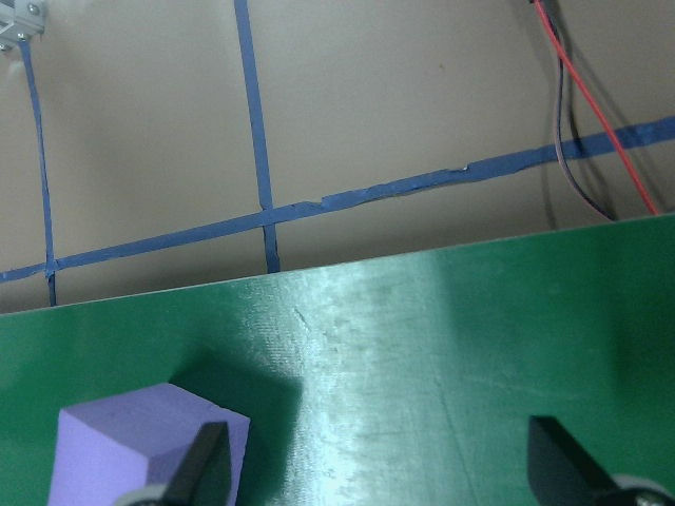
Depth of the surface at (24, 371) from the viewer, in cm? Somewhere near 32.9 centimetres.
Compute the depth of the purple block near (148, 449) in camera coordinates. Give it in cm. Roughly 19.6 centimetres from the viewpoint.
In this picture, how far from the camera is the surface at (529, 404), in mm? Looks like 177 millimetres.
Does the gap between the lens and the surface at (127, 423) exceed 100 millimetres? yes
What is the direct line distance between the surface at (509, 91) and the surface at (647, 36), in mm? My estimate is 62 millimetres.
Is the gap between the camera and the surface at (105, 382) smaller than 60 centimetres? yes
